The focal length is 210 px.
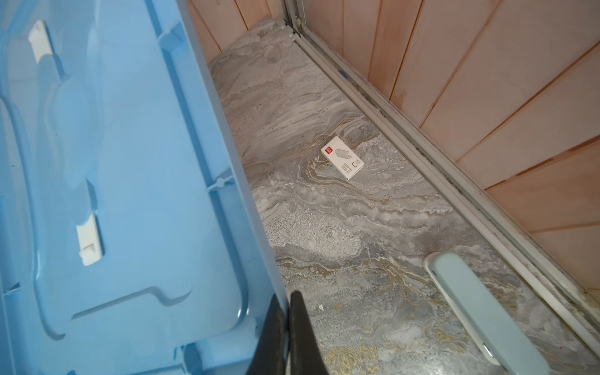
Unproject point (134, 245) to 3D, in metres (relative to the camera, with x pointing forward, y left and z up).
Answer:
(0.118, 0.085, -0.033)

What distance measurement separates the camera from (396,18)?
25.5 centimetres

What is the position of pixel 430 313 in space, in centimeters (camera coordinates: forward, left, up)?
(23.5, -16.4, -13.7)

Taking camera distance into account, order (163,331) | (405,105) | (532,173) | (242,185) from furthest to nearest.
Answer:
(405,105) > (532,173) > (163,331) > (242,185)

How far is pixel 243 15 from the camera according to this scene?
403 mm

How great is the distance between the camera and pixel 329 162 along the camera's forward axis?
310 millimetres

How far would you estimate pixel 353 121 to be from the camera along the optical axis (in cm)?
31.7

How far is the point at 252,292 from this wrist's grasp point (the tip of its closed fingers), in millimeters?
15

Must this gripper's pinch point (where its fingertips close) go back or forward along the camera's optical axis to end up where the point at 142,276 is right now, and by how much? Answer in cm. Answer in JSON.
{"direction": "forward", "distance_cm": 2.3}

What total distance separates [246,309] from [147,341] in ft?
0.212

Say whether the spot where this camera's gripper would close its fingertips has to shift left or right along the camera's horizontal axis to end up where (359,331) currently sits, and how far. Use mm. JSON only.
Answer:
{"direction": "right", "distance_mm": 90}

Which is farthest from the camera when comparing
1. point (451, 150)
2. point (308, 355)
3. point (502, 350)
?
point (451, 150)

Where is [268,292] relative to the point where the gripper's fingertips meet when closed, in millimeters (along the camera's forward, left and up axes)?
(1, 7, 4)

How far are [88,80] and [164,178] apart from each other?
8.2cm

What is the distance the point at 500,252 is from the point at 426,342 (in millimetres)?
126

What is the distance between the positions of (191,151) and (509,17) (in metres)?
0.261

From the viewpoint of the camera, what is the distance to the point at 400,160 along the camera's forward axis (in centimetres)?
28.5

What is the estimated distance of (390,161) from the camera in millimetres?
288

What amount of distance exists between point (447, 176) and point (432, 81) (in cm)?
13.1

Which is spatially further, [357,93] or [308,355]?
[357,93]

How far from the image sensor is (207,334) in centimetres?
10.3

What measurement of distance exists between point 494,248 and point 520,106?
142 millimetres

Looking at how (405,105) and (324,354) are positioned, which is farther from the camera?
(405,105)

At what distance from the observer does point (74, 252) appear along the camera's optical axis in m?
0.134

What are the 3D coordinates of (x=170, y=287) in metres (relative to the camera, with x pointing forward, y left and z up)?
(0.111, 0.061, -0.051)

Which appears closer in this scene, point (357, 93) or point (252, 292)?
point (252, 292)

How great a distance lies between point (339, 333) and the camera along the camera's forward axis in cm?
25.3
